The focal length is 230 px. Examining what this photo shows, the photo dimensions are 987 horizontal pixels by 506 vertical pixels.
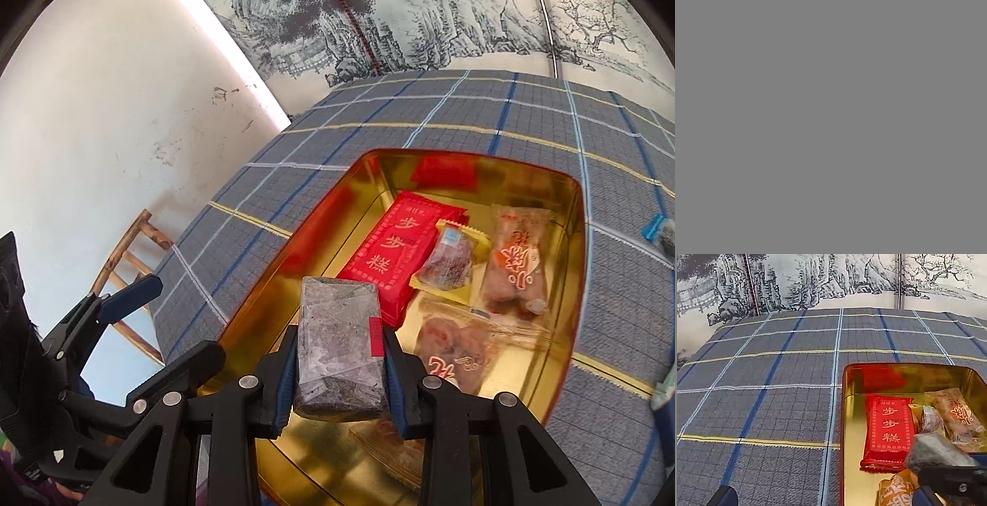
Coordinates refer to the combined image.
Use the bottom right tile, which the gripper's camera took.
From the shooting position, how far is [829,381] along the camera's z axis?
337mm

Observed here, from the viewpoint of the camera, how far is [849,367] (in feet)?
0.891

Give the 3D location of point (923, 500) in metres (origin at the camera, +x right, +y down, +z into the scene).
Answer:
(0.044, 0.054, 0.089)

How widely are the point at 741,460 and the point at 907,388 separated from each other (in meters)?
0.225

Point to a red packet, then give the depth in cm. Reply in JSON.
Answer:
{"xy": [888, 432], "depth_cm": 22.7}

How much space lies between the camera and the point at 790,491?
0.628ft

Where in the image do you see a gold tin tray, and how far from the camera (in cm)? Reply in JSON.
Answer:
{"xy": [853, 462], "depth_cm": 21.5}

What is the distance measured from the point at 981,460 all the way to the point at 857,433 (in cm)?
14.0

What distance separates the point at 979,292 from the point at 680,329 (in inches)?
45.04

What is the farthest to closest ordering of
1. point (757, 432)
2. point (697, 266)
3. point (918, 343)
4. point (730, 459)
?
point (697, 266) > point (918, 343) > point (757, 432) > point (730, 459)

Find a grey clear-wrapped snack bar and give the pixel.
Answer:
(933,453)

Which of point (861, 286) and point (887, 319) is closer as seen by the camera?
point (887, 319)

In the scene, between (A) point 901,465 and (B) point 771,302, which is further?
(B) point 771,302

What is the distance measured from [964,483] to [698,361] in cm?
52.9

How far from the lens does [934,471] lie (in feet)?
0.420

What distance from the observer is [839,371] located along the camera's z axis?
14.14 inches

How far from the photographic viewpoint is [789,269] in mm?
689

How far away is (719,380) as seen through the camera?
1.228ft

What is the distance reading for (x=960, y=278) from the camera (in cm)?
66.2

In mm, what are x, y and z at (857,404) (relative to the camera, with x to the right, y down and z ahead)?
(32, 30, 284)
